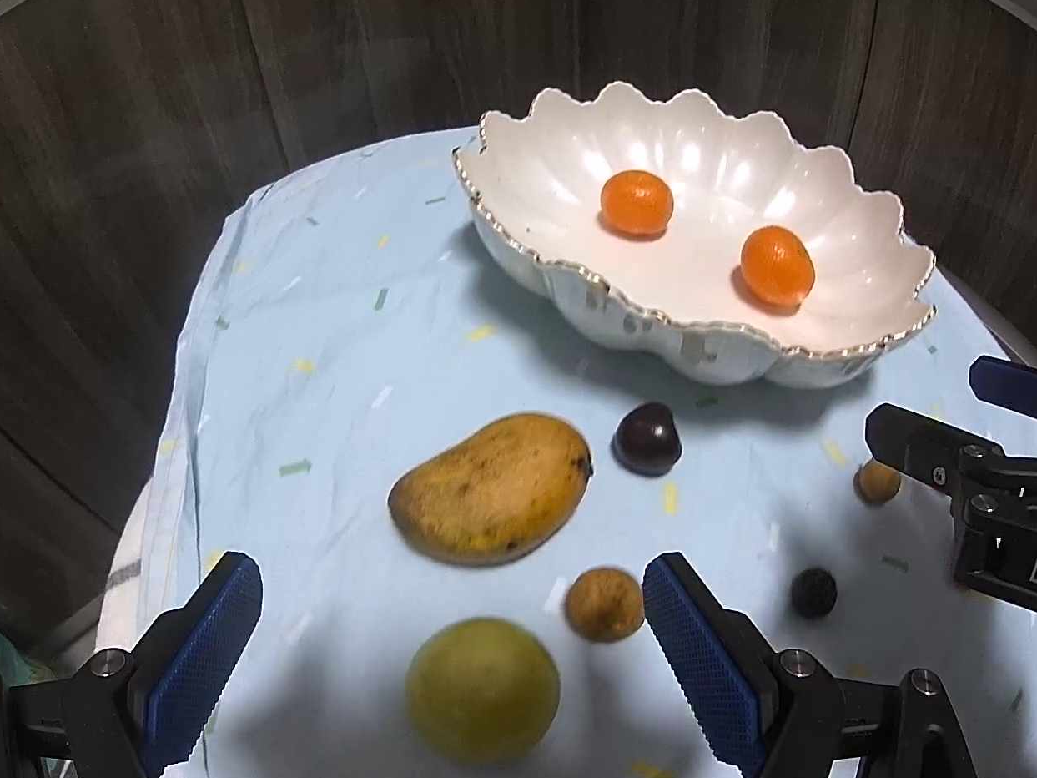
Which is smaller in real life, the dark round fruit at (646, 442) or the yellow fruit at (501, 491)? The dark round fruit.
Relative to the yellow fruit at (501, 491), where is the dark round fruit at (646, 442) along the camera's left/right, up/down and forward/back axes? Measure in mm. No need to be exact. Right by 60 mm; up by 15 mm; forward by 23 mm.
